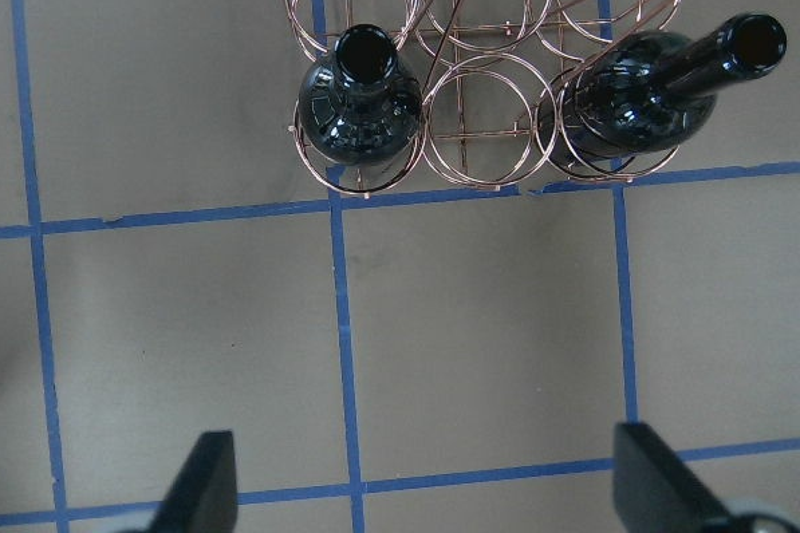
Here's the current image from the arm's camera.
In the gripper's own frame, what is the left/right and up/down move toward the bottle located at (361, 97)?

left by 1.8 centimeters; up by 9.9 centimeters

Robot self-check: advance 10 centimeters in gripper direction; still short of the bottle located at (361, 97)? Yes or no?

yes

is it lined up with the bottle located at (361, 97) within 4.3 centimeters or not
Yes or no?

no

